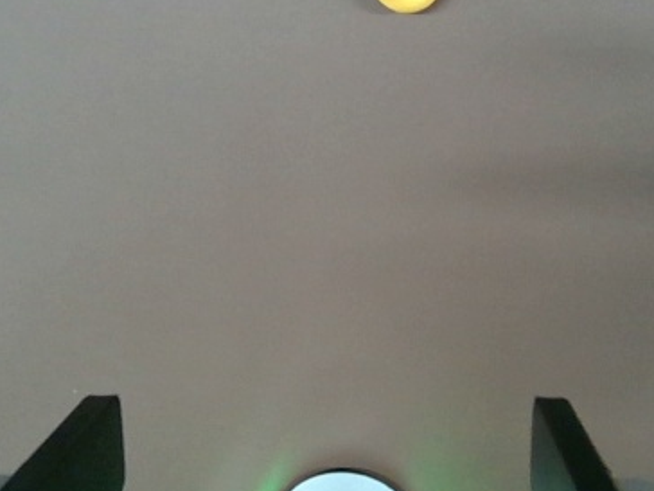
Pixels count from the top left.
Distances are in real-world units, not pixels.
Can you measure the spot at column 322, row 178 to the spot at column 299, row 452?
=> Just about 29.7 cm.
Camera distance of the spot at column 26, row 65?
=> Close to 60.5 cm.
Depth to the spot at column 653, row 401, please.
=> 66.0 cm.
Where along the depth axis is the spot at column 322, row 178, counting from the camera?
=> 61.4 cm from the camera.
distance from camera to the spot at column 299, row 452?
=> I'd estimate 73.8 cm.
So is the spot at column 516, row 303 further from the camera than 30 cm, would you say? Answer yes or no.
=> yes
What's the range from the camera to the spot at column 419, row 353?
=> Maybe 67.2 cm.
